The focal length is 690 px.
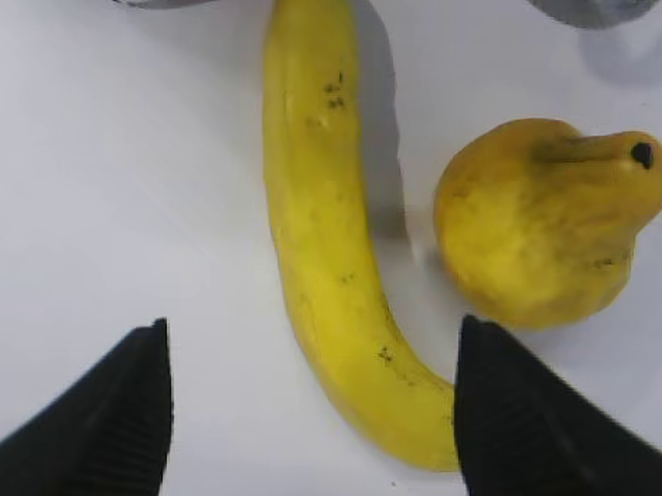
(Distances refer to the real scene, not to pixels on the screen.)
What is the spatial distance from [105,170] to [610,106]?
21.4cm

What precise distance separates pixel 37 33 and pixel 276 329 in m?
0.14

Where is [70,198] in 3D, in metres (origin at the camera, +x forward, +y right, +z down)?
(0.251, -0.095, -0.018)

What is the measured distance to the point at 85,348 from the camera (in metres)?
0.25

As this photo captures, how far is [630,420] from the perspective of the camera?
1.020 ft

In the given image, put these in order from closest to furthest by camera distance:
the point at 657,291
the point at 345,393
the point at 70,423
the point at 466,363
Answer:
the point at 70,423
the point at 466,363
the point at 345,393
the point at 657,291

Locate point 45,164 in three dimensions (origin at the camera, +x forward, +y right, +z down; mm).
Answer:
(249, -103, -30)

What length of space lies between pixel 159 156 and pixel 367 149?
8.2 centimetres

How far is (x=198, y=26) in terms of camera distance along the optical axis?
261 millimetres

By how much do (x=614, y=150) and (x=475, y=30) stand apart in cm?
11.1

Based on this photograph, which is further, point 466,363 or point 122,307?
point 122,307

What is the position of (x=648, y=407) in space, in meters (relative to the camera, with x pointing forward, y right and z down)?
(0.313, 0.140, 0.070)

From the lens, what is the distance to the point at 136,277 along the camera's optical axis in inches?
10.12

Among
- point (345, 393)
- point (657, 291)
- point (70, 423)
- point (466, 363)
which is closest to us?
point (70, 423)

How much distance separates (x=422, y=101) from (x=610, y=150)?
0.321 ft

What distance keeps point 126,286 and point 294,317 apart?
0.07 meters

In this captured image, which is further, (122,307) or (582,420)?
(122,307)

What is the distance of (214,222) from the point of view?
0.26 meters

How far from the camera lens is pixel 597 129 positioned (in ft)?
0.99

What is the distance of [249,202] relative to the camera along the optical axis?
26.7 centimetres

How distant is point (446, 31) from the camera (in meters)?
0.29

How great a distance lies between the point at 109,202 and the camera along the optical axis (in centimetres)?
25.4

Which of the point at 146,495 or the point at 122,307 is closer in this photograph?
the point at 146,495
